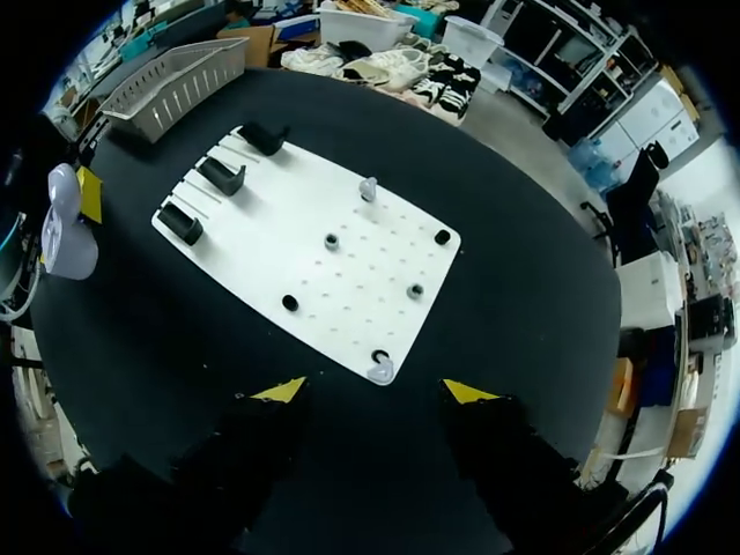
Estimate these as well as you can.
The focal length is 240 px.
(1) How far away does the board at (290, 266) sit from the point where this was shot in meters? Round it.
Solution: Around 0.19 m.
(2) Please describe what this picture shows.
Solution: A wide-angle view shows a dark tabletop holding a white board with small black, grey and translucent pieces on it, with two yellow-tipped gripper fingers in the foreground and a cluttered room with shoes, bins and shelves beyond.
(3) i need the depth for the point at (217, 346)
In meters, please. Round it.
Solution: Around 0.17 m.
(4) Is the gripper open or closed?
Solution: The gripper is open.
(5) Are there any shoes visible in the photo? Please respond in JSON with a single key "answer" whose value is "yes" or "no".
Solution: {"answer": "yes"}
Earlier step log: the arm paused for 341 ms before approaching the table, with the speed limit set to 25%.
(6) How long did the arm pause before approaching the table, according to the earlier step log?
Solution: The arm paused for 341 ms.
